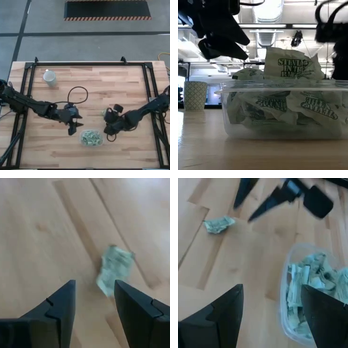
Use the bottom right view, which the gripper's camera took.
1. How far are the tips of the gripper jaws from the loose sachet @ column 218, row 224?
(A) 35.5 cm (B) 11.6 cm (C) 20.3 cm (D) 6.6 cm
C
